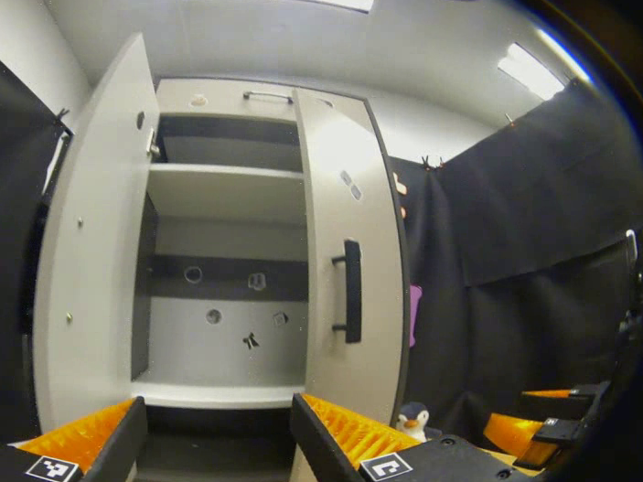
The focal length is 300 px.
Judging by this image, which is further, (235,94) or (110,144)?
(235,94)

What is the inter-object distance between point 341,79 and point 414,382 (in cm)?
230.7

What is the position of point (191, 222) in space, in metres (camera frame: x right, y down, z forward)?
(-0.305, -0.054, 0.645)

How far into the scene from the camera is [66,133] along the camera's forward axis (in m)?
0.834

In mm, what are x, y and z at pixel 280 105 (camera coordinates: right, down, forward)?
(-62, -326, 561)

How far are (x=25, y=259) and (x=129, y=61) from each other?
88.5 centimetres

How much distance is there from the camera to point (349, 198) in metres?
0.453

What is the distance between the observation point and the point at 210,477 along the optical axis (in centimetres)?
33.3

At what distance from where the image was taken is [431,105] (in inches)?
91.73

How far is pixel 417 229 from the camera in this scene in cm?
120.3

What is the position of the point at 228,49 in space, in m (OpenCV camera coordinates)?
(-0.482, -1.578, 1.611)

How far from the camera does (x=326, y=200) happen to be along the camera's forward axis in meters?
0.413

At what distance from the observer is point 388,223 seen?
51.3 cm

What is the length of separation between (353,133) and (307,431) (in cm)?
54.8

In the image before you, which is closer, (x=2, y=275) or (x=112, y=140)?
(x=112, y=140)

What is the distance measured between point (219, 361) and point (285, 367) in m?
0.165

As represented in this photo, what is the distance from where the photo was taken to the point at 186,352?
566 mm

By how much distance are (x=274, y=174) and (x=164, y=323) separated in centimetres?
44.1

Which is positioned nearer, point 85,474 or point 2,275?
point 85,474

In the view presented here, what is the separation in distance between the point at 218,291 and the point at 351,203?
15.22 inches

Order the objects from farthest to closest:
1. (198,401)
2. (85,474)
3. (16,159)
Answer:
(16,159) > (198,401) > (85,474)

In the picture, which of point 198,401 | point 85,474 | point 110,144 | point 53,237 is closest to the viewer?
point 85,474

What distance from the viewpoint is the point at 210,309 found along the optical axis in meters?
0.612
